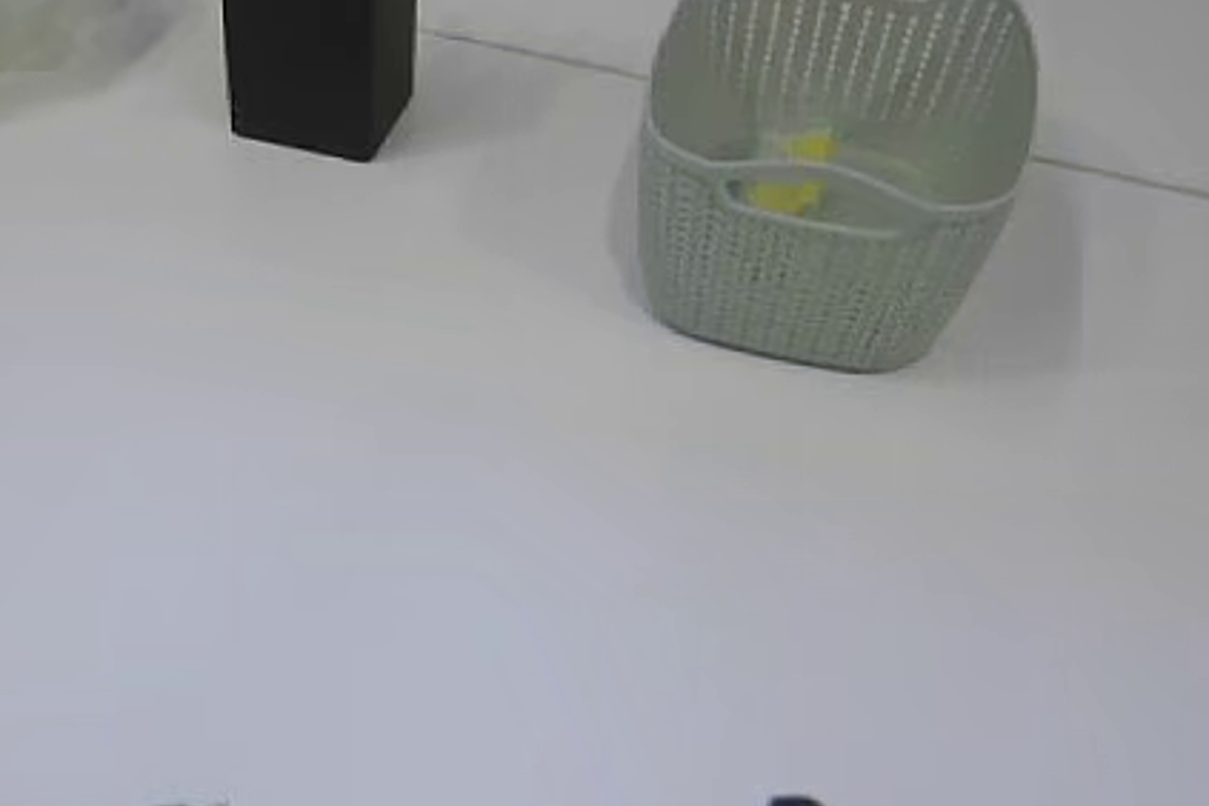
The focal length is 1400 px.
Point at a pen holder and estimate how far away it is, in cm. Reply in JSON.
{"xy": [318, 15], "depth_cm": 64.0}
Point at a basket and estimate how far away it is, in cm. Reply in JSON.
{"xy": [838, 132], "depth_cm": 71.0}
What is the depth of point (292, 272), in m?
0.626
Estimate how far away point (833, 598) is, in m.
0.509
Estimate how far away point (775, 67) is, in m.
0.698
